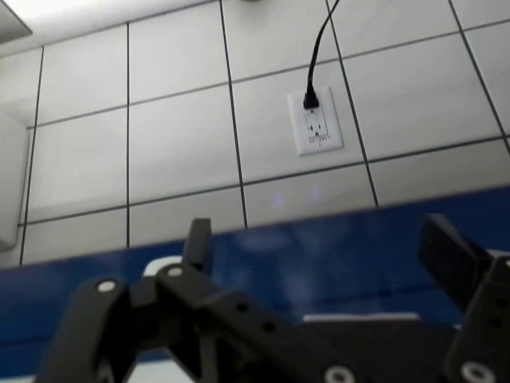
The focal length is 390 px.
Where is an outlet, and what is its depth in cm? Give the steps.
Pixel: (316, 123)
Edges: (292, 126), (337, 117)
Size in pixels = √((337 - 292)² + (126 - 117)²) = 46 px
Real size ≈ 7.5 cm
Distance = focal length × real size / size in pixels = 390 × 7.5 / 46 = 63.6 cm
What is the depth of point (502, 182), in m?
0.56
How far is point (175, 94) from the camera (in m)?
0.73
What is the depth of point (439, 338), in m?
0.09
